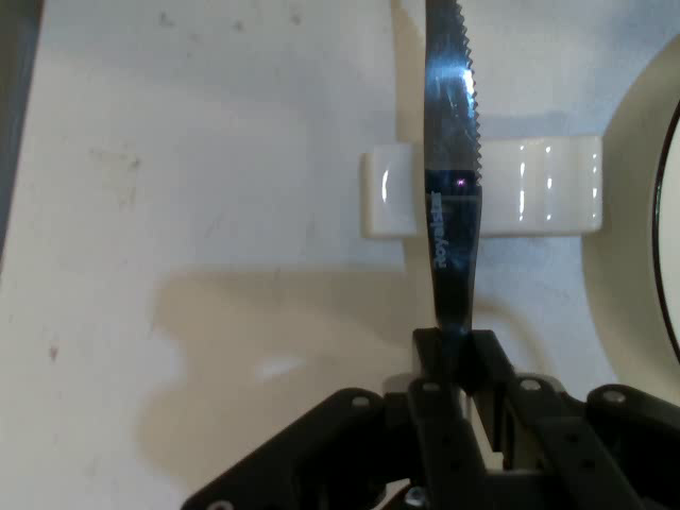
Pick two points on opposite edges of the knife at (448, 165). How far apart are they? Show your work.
Actual size ≈ 1.5 cm
Endpoints: (425, 166), (481, 164)
Apparent size = √((481 − 425)² + (166 − 164)²) = 56 px
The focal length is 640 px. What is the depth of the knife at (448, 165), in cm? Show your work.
Depth = focal length × actual size ÷ apparent size = 640 × 1.5 ÷ 56 = 17.1 cm
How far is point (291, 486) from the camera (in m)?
0.105
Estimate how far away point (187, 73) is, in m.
0.234
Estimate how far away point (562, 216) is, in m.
0.206
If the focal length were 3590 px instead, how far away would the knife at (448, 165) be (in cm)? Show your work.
Depth = focal length × actual size ÷ apparent size = 3590 × 1.5 ÷ 56 = 96.2 cm
